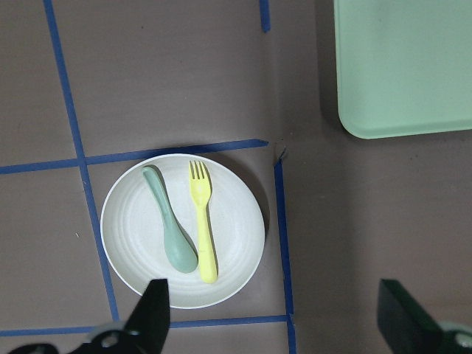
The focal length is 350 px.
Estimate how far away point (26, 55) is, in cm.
40.3
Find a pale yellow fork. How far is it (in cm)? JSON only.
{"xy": [203, 229], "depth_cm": 43.1}
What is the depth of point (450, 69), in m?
0.378
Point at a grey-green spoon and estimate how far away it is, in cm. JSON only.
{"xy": [171, 229], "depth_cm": 43.6}
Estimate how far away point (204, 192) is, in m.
0.421
